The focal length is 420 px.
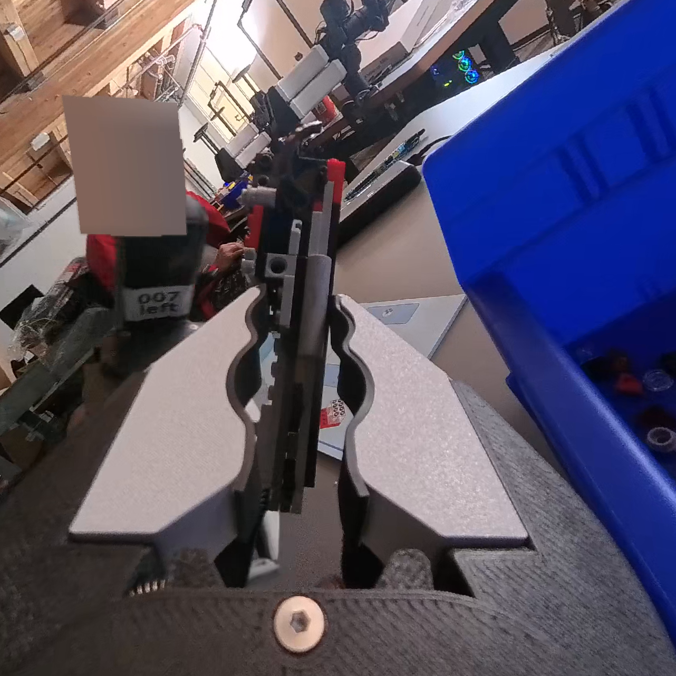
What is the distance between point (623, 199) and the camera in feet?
0.546

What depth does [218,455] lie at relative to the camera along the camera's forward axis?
0.245 feet

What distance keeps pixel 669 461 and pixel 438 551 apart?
11.1 centimetres

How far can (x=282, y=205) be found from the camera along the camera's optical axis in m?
0.135

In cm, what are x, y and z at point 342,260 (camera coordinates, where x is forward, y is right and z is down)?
(46.6, 0.2, -8.5)

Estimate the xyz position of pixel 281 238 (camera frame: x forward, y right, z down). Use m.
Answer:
(0.136, -0.019, -0.032)

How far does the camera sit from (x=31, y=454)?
6.498ft

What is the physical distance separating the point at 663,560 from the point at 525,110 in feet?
0.459

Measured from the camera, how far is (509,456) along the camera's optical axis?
0.266ft

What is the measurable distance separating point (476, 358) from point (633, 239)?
8.4cm

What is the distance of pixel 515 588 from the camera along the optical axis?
61mm

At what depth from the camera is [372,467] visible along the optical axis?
7.6 cm

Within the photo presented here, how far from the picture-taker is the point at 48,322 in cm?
147.5

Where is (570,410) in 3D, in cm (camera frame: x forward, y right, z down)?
(11.4, 5.8, 1.8)

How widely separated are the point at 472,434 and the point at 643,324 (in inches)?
5.30

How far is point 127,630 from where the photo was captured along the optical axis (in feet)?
0.157
